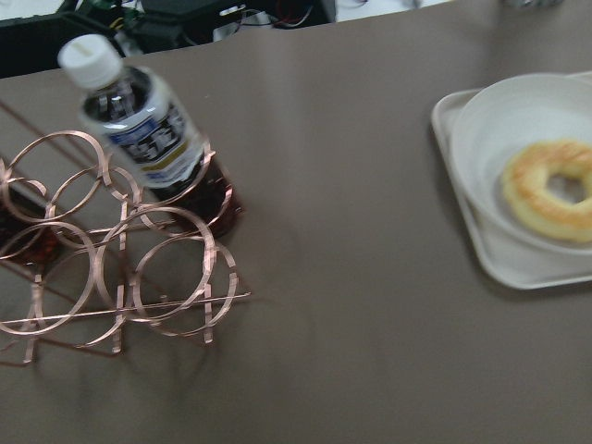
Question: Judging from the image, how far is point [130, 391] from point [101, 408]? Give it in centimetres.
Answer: approximately 2.9cm

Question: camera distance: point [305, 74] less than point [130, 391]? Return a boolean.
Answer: false

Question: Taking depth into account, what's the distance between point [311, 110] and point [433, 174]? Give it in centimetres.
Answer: approximately 15.3cm

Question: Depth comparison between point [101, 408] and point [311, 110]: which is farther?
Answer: point [311, 110]

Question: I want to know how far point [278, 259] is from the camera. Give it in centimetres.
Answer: approximately 41.4cm

